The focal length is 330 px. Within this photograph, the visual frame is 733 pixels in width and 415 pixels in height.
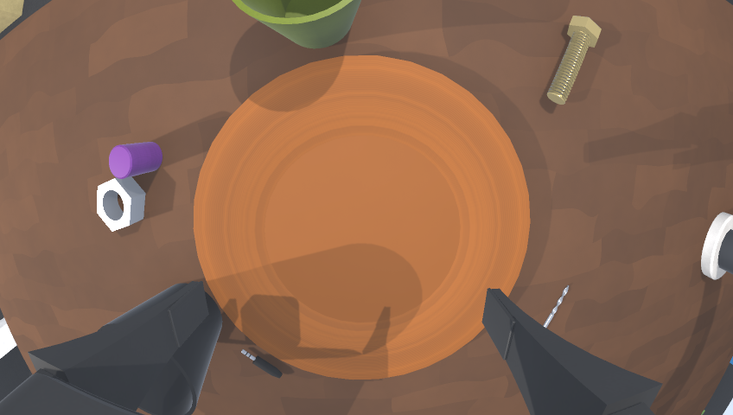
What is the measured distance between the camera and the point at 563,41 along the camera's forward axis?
0.204m

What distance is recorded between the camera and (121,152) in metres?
0.173

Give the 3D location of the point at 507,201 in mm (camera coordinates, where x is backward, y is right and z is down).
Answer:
(-218, 101, -4)

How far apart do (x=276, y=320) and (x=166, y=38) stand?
0.776 feet

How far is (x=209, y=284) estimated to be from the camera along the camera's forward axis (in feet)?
0.734

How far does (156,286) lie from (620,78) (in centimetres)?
44.8

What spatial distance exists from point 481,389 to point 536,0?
352 millimetres

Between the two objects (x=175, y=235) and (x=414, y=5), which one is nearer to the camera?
(x=414, y=5)

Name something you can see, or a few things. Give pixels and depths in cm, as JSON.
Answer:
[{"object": "plate", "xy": [360, 216], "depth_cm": 22.7}, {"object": "cylinder", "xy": [135, 159], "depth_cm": 17.9}, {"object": "nut", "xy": [111, 204], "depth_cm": 21.3}, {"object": "plug", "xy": [264, 365], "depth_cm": 25.1}, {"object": "bolt", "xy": [573, 56], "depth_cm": 18.9}]

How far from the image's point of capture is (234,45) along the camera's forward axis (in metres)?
0.200

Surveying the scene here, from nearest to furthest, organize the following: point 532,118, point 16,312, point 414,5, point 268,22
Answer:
point 268,22 → point 414,5 → point 532,118 → point 16,312

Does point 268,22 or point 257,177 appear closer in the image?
point 268,22

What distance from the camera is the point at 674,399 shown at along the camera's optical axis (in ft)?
1.083

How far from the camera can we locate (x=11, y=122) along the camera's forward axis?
0.641 feet

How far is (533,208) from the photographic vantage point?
23.4 centimetres

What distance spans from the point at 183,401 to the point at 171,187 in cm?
16.2

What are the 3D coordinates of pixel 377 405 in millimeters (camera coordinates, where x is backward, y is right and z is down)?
(-274, 10, 189)

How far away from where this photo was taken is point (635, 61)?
0.206 meters
